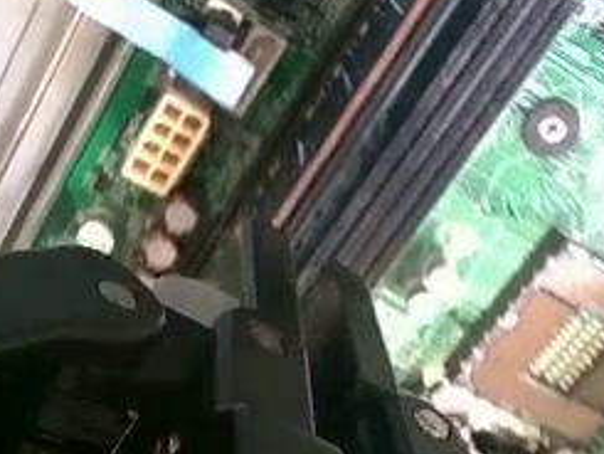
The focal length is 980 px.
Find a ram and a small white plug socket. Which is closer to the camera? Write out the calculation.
Ram: at (356, 107), depth ≈ 16.4 cm
Small white plug socket: at (166, 144), depth ≈ 18.7 cm
Depths: 16.4 < 18.7
Closer to the camera: ram
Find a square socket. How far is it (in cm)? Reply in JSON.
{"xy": [580, 346], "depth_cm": 22.3}
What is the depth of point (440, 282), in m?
0.216
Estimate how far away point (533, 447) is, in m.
0.236
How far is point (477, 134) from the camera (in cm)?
19.4
